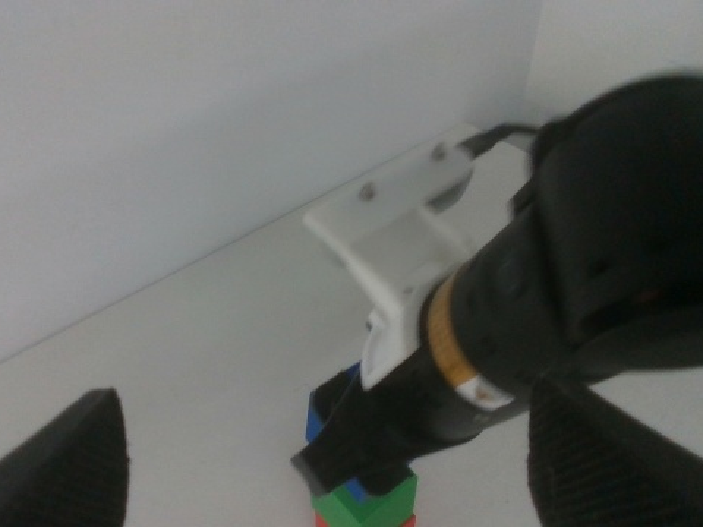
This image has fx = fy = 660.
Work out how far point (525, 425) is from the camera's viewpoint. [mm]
Looks like 578 millimetres.

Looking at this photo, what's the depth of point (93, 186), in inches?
23.2 inches from the camera.

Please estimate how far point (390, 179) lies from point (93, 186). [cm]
Around 39.2 centimetres.

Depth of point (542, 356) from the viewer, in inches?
Depth: 7.3 inches.

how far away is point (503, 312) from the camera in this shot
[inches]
Its depth is about 7.8 inches.

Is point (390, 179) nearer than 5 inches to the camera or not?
No.

